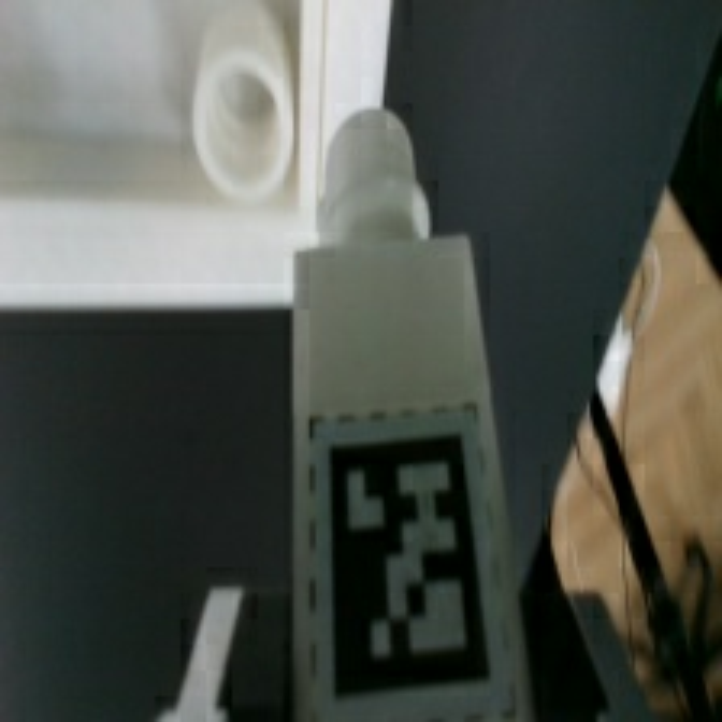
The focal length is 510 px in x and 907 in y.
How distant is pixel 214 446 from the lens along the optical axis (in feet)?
0.87

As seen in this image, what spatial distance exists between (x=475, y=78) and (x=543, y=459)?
0.494 ft

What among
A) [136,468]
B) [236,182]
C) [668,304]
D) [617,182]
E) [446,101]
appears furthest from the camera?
[668,304]

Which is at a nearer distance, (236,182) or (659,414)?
(236,182)

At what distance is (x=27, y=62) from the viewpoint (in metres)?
0.18

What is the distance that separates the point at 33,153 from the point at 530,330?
225 millimetres

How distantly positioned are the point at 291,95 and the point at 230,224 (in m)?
0.04

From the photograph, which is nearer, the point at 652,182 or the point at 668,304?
the point at 652,182

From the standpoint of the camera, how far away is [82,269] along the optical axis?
184mm

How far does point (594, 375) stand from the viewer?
283 millimetres

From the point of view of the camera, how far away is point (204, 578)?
1.000ft

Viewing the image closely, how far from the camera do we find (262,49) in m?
0.18

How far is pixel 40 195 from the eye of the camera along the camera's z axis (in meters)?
0.18

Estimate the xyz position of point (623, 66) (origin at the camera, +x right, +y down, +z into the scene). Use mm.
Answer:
(108, -68, 214)

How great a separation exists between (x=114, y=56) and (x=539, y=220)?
18.2cm

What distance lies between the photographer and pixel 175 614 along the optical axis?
0.31m

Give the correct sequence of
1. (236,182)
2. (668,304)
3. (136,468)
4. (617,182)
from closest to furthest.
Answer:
1. (236,182)
2. (617,182)
3. (136,468)
4. (668,304)

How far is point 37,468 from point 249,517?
0.11 m

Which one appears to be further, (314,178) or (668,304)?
(668,304)

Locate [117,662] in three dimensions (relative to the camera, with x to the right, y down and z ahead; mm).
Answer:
(-158, 110, 326)

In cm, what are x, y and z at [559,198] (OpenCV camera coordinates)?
(8.9, -4.1, 23.5)

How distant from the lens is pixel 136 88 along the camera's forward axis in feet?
0.62

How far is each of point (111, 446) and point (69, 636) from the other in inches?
4.05
